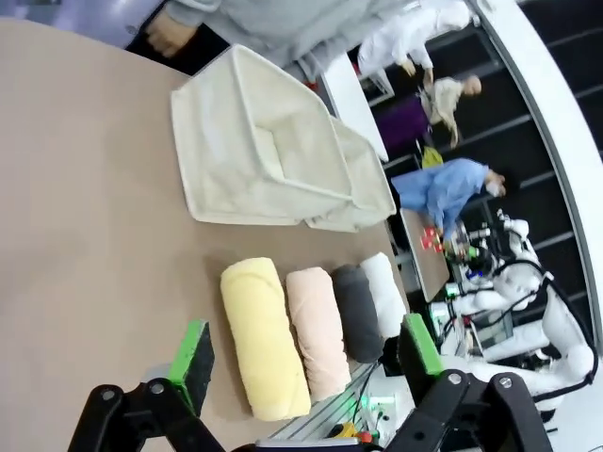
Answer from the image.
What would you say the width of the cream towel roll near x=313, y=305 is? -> I'd put it at 2.9 inches.
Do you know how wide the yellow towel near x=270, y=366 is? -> Around 2.9 inches across.
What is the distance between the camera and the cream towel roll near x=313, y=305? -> It's about 21.1 inches away.
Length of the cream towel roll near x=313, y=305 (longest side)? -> It measures roughly 8.3 inches.
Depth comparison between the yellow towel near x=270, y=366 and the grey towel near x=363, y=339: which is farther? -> The grey towel.
